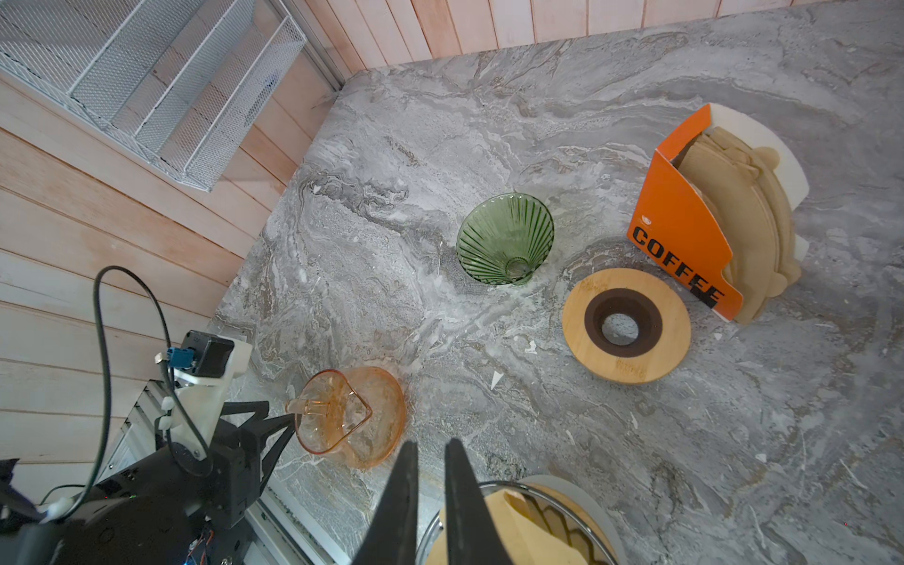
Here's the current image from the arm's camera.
### From the camera's view, which way should the gripper move to get away from the filter near (528, 528): right or left?
left

### Would the orange box near (684, 244) mostly fit inside a crop of the image's left half?
no

